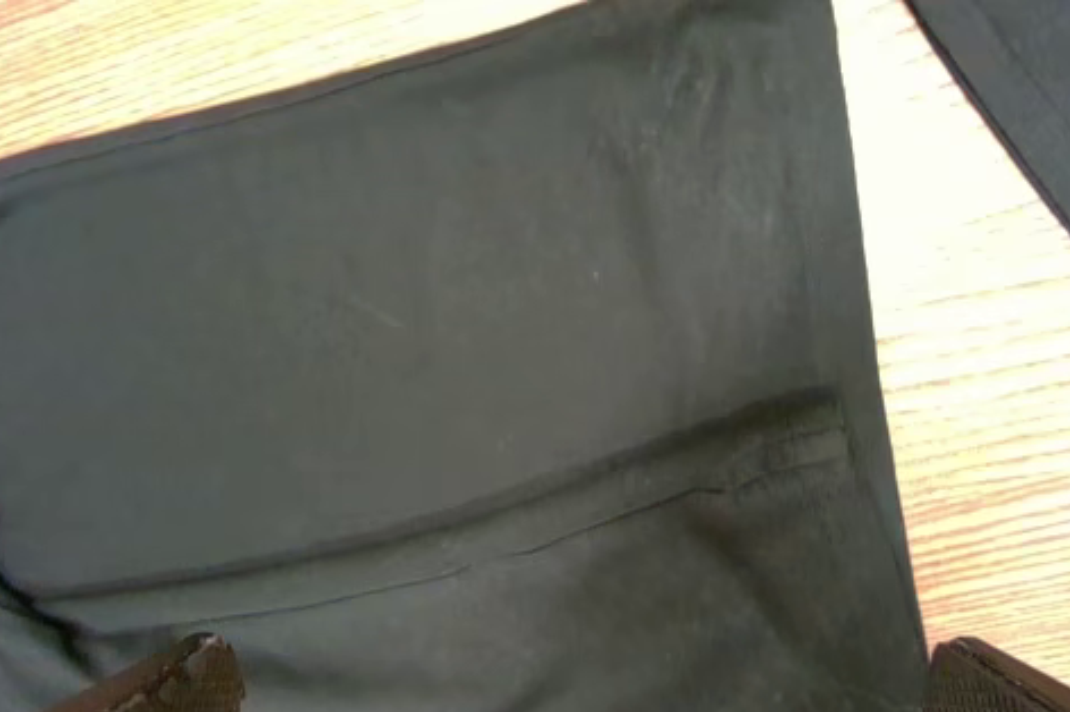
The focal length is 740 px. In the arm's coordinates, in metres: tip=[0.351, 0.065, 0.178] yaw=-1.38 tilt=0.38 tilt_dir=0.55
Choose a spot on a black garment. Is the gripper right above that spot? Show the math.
Black garment: pixel (368, 359)
Going straight down, the gripper lands at: (651, 464)
Error right in the image ≈ -0.114 m
Error up in the image ≈ 0.038 m
Image right, in the arm's axes = (cos(yaw), sin(yaw)) = (cos(-1.38), sin(-1.38)) = (0.190, -0.982)
Image up, in the arm's axes = (-sin(yaw), cos(yaw)) = (0.982, 0.190)
Move = error right × image right + error up × image up = -0.114 × (0.190, -0.982) + 0.038 × (0.982, 0.190) = (0.016, 0.119) m
Goal = tip + move = (0.351, 0.065) + (0.016, 0.119) = (0.367, 0.184) m
Distance to move = √(0.016² + 0.119²) = 0.120 m
Lined up (within 0.02 m)? 0.120 ≥ 0.02, so no
